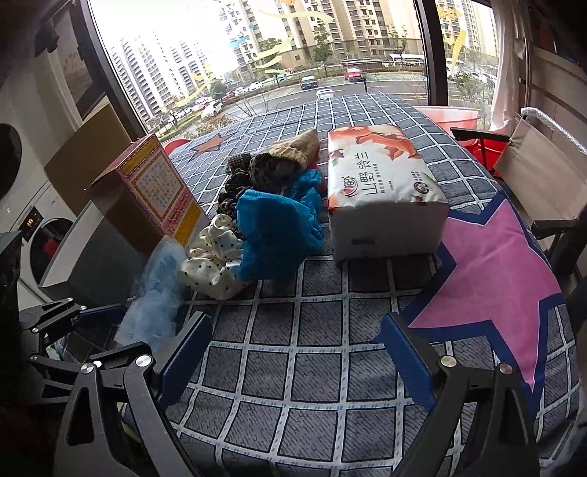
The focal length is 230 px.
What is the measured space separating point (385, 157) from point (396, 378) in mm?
174

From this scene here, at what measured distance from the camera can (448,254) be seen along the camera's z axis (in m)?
0.17

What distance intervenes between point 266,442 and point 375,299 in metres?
0.14

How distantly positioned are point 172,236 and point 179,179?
72mm

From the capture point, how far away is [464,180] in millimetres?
203

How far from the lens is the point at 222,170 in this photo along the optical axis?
1.310 ft

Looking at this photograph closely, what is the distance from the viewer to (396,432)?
9.8 cm

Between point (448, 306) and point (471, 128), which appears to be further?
point (471, 128)

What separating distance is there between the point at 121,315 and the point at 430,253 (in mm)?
295

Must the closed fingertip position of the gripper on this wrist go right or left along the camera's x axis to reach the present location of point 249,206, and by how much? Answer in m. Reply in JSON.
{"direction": "left", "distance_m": 0.033}

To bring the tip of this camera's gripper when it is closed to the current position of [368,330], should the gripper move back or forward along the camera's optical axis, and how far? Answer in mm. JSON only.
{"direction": "forward", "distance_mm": 23}

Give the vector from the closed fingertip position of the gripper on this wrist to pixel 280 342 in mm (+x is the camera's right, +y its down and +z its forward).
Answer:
(-13, 34, 35)

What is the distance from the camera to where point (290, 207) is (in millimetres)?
157

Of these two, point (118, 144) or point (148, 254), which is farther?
point (118, 144)

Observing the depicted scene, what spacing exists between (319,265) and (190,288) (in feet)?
0.47

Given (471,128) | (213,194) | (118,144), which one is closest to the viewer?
(213,194)

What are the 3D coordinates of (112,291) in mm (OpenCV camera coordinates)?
(-244, 54, 226)

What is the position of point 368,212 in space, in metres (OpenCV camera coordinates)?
(0.051, -0.027, 0.152)

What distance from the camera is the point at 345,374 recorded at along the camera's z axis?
0.14 metres

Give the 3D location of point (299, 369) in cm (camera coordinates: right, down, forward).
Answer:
(0.3, 8.5, 14.6)

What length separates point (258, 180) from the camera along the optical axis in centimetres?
24.2

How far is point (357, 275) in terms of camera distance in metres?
0.18

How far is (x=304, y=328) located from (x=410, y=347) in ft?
0.33

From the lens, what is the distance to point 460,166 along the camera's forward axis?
0.22m

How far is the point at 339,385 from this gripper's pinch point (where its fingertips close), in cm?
6.1

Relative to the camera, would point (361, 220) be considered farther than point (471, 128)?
No

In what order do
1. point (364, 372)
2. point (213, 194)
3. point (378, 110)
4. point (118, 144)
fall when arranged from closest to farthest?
1. point (364, 372)
2. point (213, 194)
3. point (378, 110)
4. point (118, 144)
